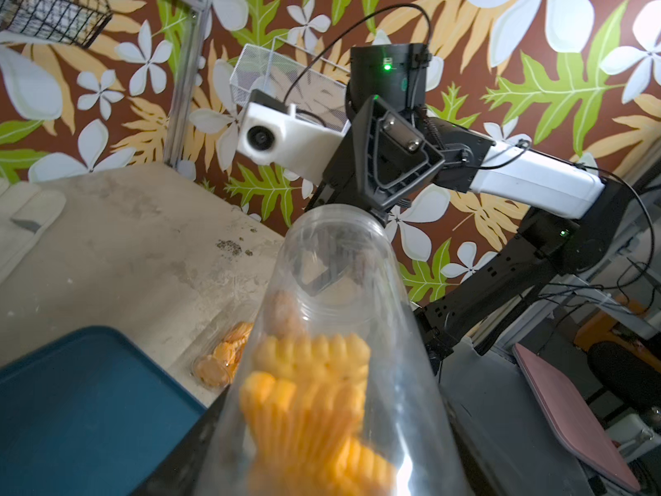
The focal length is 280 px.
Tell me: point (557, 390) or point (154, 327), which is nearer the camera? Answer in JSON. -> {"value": "point (154, 327)"}
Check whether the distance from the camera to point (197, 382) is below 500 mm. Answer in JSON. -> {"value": true}
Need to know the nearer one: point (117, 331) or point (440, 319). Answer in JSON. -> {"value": "point (117, 331)"}
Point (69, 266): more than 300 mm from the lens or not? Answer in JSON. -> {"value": true}
